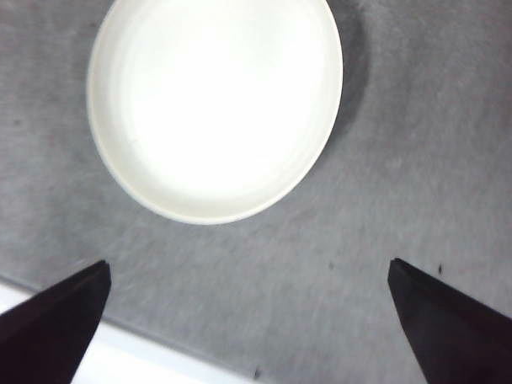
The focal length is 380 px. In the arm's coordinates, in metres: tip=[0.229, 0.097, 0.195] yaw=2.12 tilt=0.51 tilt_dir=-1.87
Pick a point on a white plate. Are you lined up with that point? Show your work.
White plate: at (216, 93)
Spot straight below the gripper: (327, 221)
Error right in the picture ≈ -0.090 m
Error up in the picture ≈ 0.100 m
Picture right, in the arm's axes = (cos(yaw), sin(yaw)) = (cos(2.12), sin(2.12)) = (-0.522, 0.853)
Picture up, in the arm's axes = (-sin(yaw), cos(yaw)) = (-0.853, -0.522)
Move = error right * picture right + error up * picture up = -0.090 * (-0.522, 0.853) + 0.100 * (-0.853, -0.522) = (-0.038, -0.129) m
Target = tip + move = (0.229, 0.097) + (-0.038, -0.129) = (0.191, -0.032) m
Length of the move = sqrt((-0.038)^2 + (-0.129)^2) = 0.134 m
Lined up (within 0.02 m)? 0.134 >= 0.02, so no
